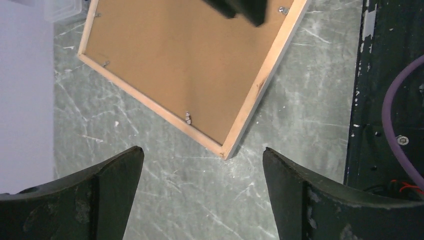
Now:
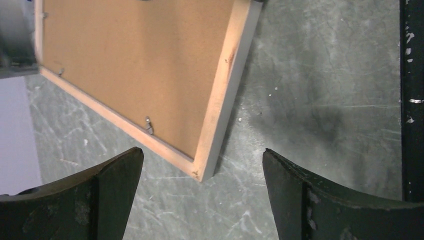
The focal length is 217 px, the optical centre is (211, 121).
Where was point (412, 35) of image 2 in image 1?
[358, 92]
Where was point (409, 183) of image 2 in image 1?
[348, 168]
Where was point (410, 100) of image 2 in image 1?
[353, 124]
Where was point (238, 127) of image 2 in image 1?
[255, 127]
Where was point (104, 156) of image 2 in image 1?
[134, 137]
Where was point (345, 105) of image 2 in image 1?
[322, 123]
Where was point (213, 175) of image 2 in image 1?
[232, 157]
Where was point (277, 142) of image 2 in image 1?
[280, 139]
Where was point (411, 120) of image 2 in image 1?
[353, 135]
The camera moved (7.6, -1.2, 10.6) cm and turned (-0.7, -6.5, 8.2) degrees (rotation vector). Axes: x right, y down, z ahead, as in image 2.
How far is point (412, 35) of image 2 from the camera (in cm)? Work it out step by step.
Match in image 1: (358, 92)
Lens distortion: small
With the camera's turn undone = (358, 92) rotated by (0.7, 6.5, -8.2) degrees = (391, 62)
Parallax in y = 62 - 35 = 27 px
Pixels from centre = 62 - 121 = -59 px
Depth = (focal length × move down - pixels from centre × move ahead) / parallax = (217 × (-1.2) - (-59) × 10.6) / 27 = (-260.4 - (-625.4)) / 27 = 365 / 27 = 13.5 cm
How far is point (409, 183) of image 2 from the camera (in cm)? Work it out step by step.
Match in image 1: (348, 168)
Lens distortion: small
With the camera's turn undone = (348, 168) rotated by (0.7, 6.5, -8.2) degrees = (391, 146)
Parallax in y = 146 - 183 = -37 px
Pixels from centre = 146 - 121 = 25 px
Depth = (focal length × move down - pixels from centre × move ahead) / parallax = (217 × (-1.2) - 25 × 10.6) / (-37) = (-260.4 - 265) / (-37) = -525.4 / (-37) = 14.2 cm
